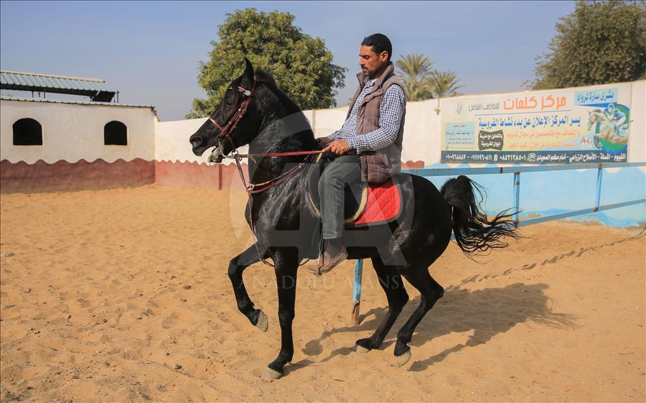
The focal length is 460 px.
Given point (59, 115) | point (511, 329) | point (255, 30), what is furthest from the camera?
point (255, 30)

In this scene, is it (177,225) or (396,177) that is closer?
(396,177)

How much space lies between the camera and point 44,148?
1565cm

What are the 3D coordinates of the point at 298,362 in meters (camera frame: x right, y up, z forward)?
(-0.20, -1.32, 3.75)

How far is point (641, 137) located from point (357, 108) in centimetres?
755

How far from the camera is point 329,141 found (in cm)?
373

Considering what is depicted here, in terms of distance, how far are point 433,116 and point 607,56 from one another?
13.7 meters

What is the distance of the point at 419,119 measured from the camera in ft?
37.3

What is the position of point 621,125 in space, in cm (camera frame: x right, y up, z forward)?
(570, 145, 871)

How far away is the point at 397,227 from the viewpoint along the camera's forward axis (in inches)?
141

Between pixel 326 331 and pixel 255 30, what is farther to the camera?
pixel 255 30

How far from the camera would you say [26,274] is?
6188 millimetres

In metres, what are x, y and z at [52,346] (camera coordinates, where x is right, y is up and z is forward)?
(-2.41, -1.30, 4.06)

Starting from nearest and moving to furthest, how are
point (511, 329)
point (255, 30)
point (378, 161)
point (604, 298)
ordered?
point (378, 161), point (511, 329), point (604, 298), point (255, 30)

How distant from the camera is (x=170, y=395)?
3.16 metres

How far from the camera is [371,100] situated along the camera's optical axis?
3371 millimetres

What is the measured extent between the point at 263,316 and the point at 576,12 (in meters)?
22.6

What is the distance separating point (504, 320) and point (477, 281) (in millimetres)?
1405

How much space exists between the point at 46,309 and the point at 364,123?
161 inches

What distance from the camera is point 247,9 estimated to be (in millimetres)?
21562

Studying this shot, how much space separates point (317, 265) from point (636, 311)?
3.59 m

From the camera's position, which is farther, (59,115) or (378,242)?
(59,115)

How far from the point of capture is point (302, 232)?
3410mm
